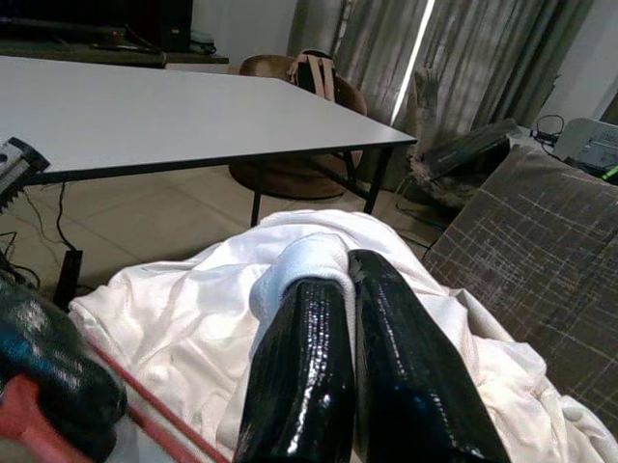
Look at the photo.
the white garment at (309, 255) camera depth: 9 cm
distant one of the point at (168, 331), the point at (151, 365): the point at (168, 331)
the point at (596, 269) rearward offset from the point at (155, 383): 23 cm
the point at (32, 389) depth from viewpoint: 11 cm
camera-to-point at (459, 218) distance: 59 cm
